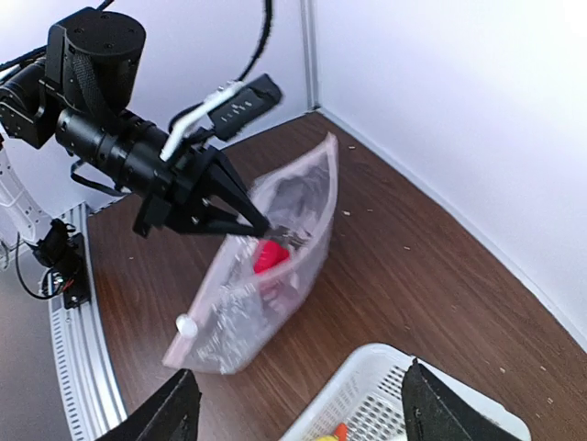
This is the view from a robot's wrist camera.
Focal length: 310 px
Tell me how far into the scene the spot at pixel (403, 302) sits, measured from the camera. [centimeters] Leave out the unit.
48.1
Taking 70 cm as the threshold, is the spot at pixel (509, 32) beyond it from the camera? Return a boolean.
False
What's the range from the camera to the spot at pixel (330, 367)? [centimeters] Leave out the unit.
42.4
I want to know how far the spot at pixel (262, 376) is from the camera. [centimeters] Leave out the unit.
42.3
